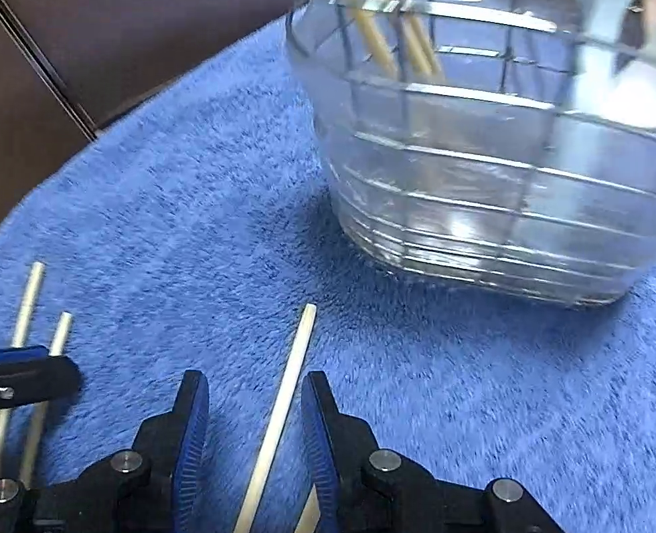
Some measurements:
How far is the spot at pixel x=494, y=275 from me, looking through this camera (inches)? 5.5 inches
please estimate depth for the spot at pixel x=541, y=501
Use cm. 11.6 centimeters
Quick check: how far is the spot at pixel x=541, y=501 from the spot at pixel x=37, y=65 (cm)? 40.8 centimeters
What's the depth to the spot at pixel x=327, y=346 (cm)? 15.5 centimeters
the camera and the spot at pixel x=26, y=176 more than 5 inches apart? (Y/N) Y
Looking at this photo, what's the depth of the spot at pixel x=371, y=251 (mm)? 159 millimeters
